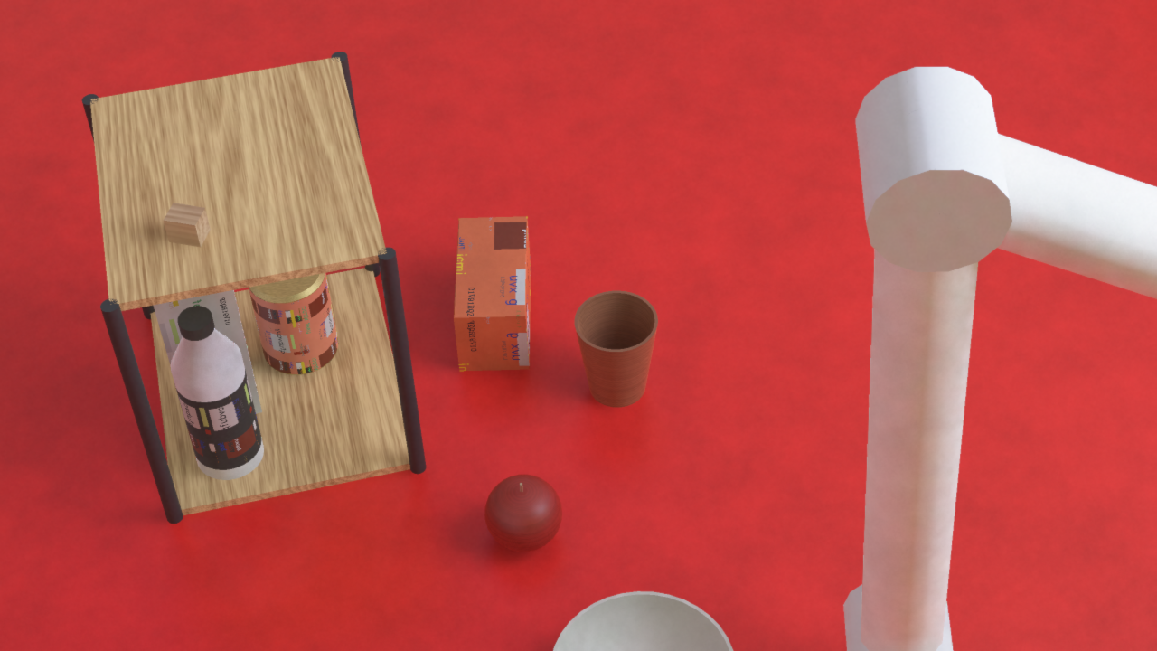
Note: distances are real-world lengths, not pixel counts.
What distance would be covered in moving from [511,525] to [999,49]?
0.890 metres

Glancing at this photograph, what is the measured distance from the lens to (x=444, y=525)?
67.49 inches

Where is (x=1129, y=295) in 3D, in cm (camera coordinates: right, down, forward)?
(55.4, -3.0, 188.5)

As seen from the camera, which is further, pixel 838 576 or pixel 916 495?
pixel 838 576

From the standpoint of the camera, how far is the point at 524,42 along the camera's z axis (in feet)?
7.180

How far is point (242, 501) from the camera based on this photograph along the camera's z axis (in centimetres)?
173.6

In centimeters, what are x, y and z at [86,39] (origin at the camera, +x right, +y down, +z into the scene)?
(-58.2, -33.8, 221.6)

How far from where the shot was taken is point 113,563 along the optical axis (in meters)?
1.696

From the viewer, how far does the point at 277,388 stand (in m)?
1.822

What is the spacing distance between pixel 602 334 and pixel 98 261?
1.812ft

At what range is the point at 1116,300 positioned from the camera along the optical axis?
6.171 ft

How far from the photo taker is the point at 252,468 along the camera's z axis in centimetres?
175.2

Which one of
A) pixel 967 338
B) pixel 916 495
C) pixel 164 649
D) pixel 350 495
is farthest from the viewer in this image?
pixel 350 495

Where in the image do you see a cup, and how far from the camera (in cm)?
(615,331), 181.0 cm

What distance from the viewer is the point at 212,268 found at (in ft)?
5.074

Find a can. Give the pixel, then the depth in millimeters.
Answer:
(296,324), 1776 millimeters

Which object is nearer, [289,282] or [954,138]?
[954,138]

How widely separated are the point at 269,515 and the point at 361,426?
0.411 ft

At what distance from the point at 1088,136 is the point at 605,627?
0.837 m
